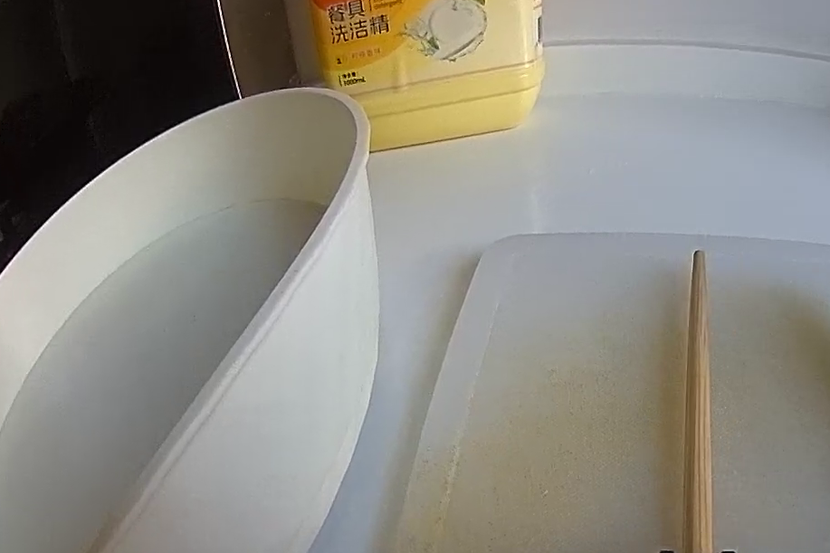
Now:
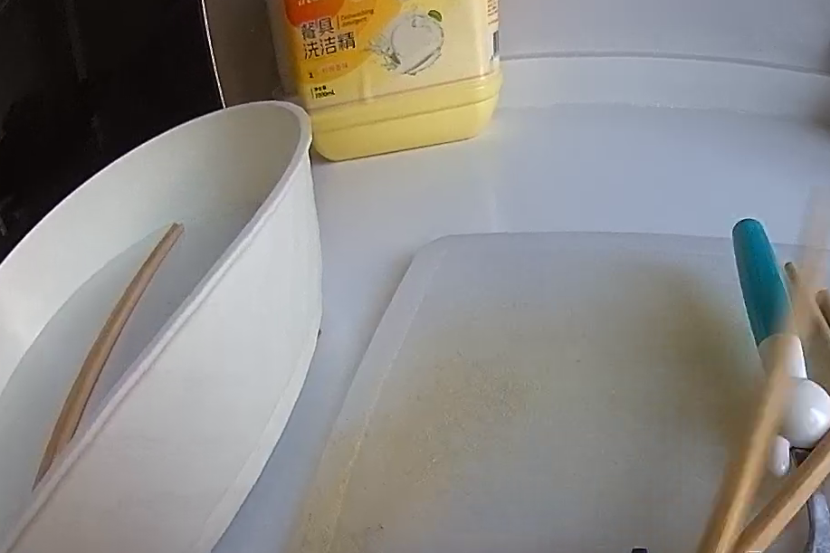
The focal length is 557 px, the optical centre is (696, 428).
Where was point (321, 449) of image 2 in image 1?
[399, 478]
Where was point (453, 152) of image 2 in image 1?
[495, 143]
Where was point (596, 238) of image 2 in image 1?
[677, 240]
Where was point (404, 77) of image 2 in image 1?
[442, 63]
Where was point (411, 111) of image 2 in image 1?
[450, 100]
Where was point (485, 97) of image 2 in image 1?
[529, 85]
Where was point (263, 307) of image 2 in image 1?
[334, 324]
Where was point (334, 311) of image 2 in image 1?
[390, 319]
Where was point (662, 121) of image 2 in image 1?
[711, 113]
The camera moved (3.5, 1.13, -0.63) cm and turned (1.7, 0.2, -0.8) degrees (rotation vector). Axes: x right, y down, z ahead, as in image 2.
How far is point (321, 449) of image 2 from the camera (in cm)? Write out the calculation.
Match in image 1: (399, 478)
Lens distortion: too large to triangulate
Estimated depth: about 15.4 cm
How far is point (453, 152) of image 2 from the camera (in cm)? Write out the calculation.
Match in image 1: (495, 143)
Lens distortion: too large to triangulate
Estimated depth: about 29.2 cm
